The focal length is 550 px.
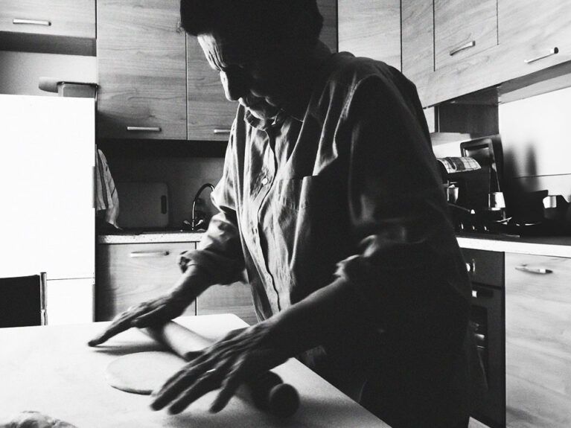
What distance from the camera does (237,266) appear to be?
105 cm

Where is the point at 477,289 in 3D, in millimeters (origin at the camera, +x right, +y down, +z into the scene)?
(711, 282, 2079)

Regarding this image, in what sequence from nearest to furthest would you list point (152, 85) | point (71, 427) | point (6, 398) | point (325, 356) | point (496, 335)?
point (71, 427) → point (6, 398) → point (325, 356) → point (496, 335) → point (152, 85)

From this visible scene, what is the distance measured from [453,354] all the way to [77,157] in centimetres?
215

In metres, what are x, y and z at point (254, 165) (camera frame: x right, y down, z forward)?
(-0.06, -0.09, 0.97)

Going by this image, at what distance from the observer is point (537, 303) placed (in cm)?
180

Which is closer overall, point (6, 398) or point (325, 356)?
point (6, 398)

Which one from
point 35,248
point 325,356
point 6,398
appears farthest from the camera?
point 35,248

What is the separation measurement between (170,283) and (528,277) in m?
1.63

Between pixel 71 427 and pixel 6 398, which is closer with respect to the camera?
pixel 71 427

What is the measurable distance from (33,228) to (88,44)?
1111 millimetres

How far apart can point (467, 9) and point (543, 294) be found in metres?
1.31

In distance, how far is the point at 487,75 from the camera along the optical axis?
2290 millimetres

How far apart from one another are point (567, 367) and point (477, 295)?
1.46ft

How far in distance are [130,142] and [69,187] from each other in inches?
22.7

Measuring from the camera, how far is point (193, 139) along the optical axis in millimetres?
2969

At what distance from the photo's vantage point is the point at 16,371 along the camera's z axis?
775 millimetres

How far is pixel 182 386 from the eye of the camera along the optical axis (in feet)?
1.90

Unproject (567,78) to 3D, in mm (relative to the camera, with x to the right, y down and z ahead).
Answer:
(1076, -518, 2159)

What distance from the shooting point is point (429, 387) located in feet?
2.56

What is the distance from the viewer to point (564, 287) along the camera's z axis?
1702mm

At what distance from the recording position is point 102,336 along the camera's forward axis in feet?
2.96

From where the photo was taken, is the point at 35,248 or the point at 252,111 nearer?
the point at 252,111
